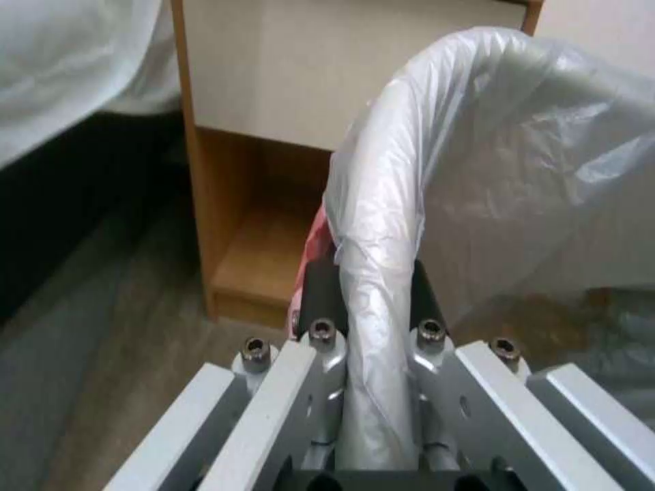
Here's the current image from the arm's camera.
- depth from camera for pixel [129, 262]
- 0.663 m
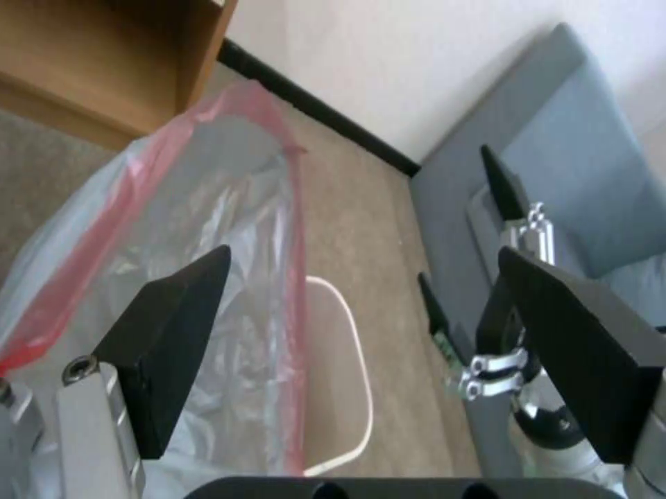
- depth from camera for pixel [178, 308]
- 0.090 m
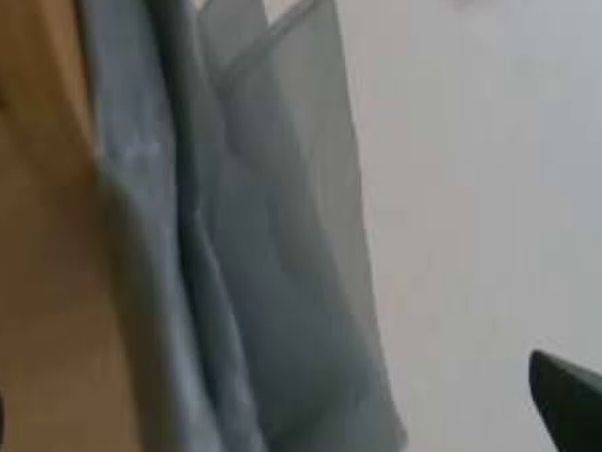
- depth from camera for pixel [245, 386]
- 0.141 m
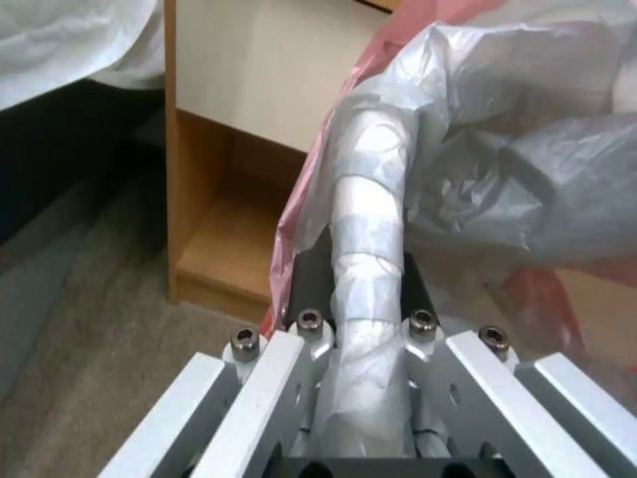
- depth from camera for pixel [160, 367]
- 0.505 m
